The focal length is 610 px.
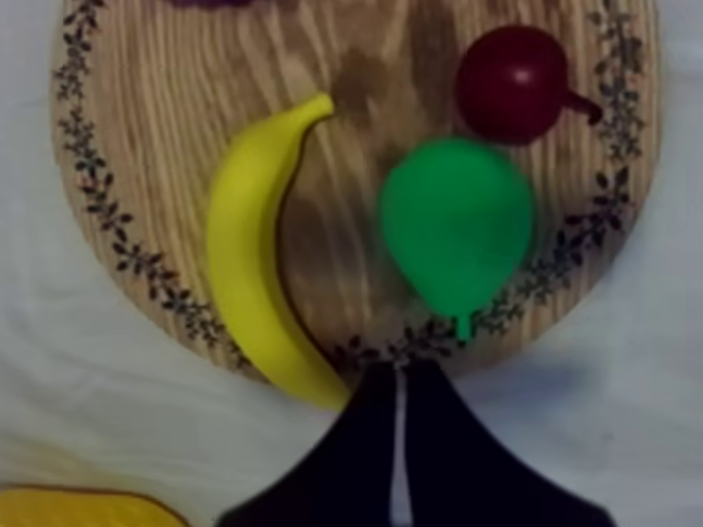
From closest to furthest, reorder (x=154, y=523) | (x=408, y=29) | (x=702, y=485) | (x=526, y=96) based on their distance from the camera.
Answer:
(x=526, y=96), (x=408, y=29), (x=702, y=485), (x=154, y=523)

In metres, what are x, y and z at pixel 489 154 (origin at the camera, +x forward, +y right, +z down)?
(0.251, 0.058, -0.046)

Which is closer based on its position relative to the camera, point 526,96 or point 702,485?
point 526,96

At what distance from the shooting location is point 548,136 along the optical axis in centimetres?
28.5

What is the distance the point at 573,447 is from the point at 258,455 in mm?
197

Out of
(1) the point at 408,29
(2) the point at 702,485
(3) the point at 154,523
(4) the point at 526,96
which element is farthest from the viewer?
(3) the point at 154,523

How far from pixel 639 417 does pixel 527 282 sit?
114mm

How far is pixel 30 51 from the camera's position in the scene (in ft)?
1.07

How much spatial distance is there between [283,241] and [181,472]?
0.19 meters

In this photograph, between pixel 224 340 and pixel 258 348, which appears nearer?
pixel 258 348

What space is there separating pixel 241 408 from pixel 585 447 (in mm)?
212

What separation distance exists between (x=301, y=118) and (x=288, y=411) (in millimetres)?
175

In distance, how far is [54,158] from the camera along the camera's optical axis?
334 millimetres

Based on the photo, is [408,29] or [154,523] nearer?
[408,29]

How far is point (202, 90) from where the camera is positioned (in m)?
0.31

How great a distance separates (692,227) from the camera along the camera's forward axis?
28.6cm

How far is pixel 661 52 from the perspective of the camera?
0.25 m

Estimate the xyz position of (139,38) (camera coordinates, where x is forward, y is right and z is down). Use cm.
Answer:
(31.1, -12.1, -12.6)

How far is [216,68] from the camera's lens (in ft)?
1.01

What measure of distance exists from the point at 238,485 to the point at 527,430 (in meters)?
0.19

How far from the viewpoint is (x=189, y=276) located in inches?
13.28

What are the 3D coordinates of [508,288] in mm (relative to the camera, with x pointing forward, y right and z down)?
(309, 82, 13)

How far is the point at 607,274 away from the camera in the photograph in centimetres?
30.3
